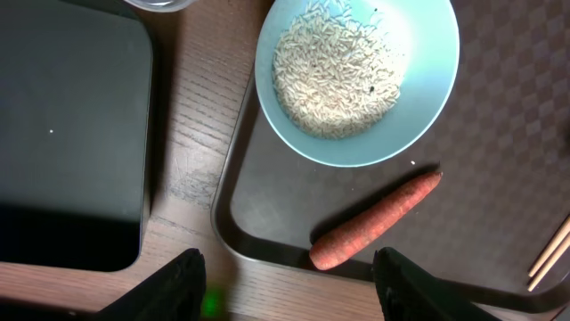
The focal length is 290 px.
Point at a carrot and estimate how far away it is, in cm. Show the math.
Position in the image: (341, 243)
Opposite edges: (313, 261), (439, 181)
Apparent size = sqrt((439 - 313)^2 + (261 - 181)^2) = 149 px
Physical size ≈ 12.6 cm
Depth = focal length * physical size / apparent size = 290 * 12.6 / 149 = 24.5 cm
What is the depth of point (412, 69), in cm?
19.8
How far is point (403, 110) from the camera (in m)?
0.203
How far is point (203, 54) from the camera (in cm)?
20.1
